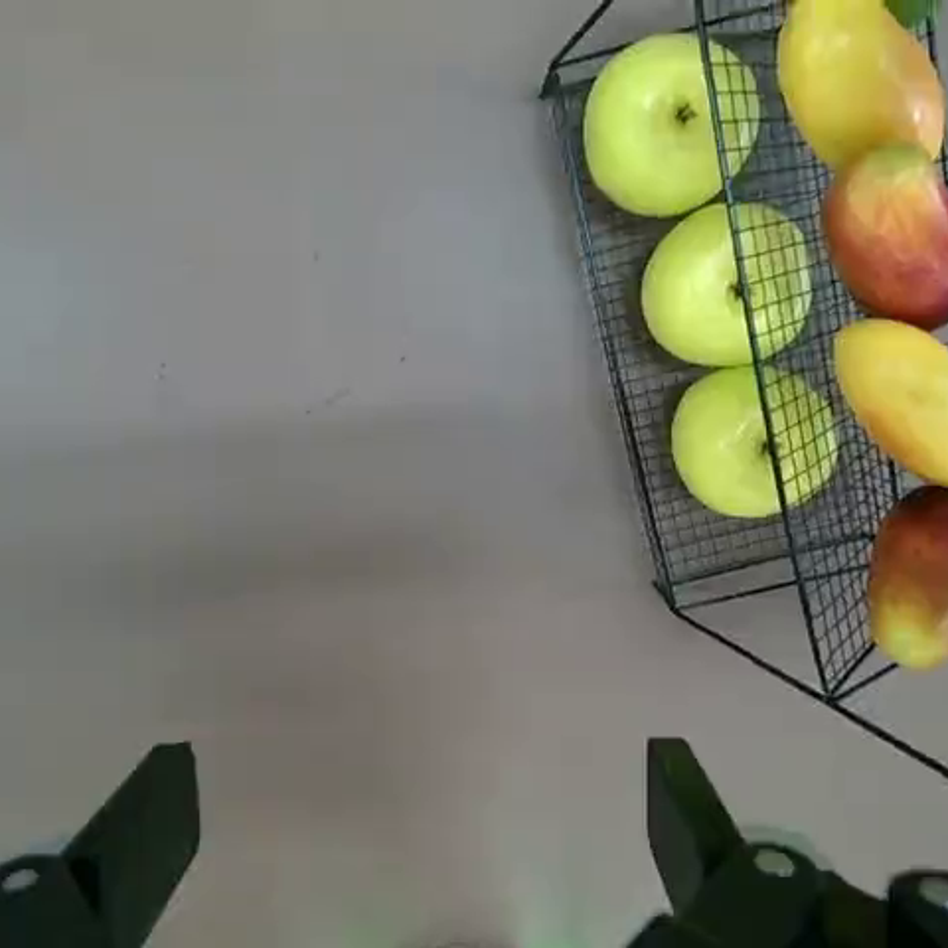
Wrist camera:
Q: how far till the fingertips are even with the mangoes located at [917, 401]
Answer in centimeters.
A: 24.0
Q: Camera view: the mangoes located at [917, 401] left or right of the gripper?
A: right
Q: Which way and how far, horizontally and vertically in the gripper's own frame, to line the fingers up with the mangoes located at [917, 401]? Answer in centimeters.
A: right by 23.4, up by 6.6
